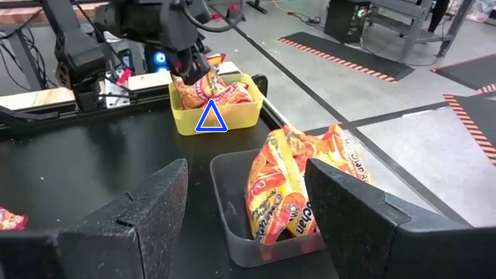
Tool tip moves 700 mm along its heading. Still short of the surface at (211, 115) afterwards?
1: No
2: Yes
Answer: 1: No
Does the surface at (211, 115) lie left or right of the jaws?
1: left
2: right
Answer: 1: left
